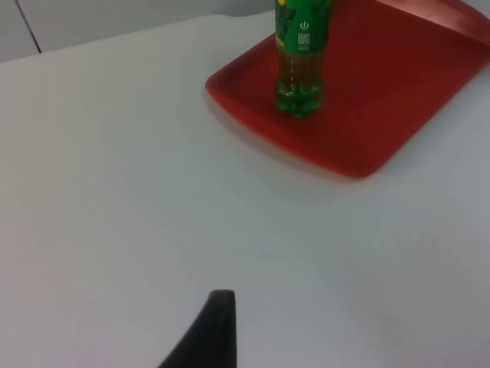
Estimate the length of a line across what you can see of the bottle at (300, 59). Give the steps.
Real size ≈ 4.9 cm
Opposite edges: (279, 59), (323, 59)
Size in pixels = 323 - 279 = 44 px
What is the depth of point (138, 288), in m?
0.444
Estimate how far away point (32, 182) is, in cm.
53.8
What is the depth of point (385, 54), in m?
0.651
